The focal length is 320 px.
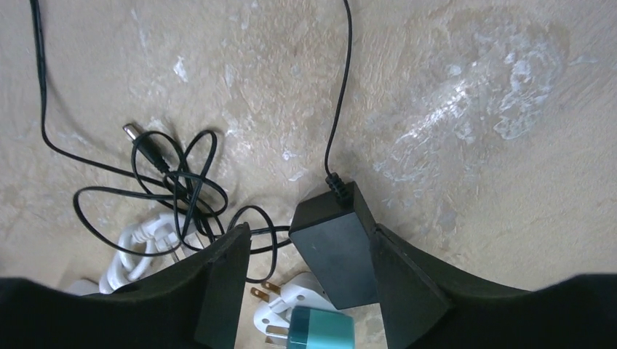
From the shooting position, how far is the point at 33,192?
0.726 ft

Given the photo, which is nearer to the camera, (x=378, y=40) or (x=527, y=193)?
(x=378, y=40)

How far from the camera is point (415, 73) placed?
0.528 ft

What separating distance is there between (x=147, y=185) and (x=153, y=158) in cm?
2.8

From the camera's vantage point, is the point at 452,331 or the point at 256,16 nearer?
the point at 452,331

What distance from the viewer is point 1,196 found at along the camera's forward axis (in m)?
0.225

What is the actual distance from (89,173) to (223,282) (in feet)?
0.542

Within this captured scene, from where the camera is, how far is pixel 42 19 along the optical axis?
16.7cm

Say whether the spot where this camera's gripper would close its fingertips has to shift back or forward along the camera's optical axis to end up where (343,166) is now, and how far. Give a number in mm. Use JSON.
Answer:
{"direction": "forward", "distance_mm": 41}

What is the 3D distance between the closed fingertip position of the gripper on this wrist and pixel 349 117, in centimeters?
6.9

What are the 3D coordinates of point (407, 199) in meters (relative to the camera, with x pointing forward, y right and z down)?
(0.196, 0.058, 0.013)

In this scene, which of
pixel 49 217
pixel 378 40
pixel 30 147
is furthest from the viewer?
pixel 49 217

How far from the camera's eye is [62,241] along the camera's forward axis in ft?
0.788

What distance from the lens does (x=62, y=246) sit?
243 mm

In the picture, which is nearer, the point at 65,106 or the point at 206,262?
the point at 206,262

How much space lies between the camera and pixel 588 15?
14.2 cm

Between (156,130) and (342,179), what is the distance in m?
0.117

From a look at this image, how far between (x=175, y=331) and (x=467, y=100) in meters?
0.165

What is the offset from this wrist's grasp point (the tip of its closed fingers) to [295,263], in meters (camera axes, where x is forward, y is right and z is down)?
(0.079, -0.011, 0.035)

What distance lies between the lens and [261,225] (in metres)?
0.215

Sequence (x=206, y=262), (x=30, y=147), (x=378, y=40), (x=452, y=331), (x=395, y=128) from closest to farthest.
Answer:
(x=452, y=331), (x=206, y=262), (x=378, y=40), (x=395, y=128), (x=30, y=147)

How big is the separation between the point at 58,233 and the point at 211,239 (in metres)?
0.137

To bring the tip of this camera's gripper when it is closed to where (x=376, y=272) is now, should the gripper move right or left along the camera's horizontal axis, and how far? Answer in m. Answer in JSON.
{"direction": "right", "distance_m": 0.029}

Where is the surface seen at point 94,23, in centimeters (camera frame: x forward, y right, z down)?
(16.5, -11.6, -8.2)

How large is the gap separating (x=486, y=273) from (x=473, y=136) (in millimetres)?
104

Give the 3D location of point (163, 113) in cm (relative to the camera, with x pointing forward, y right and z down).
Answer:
(18.5, -8.9, -3.8)

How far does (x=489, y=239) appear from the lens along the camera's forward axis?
204 mm
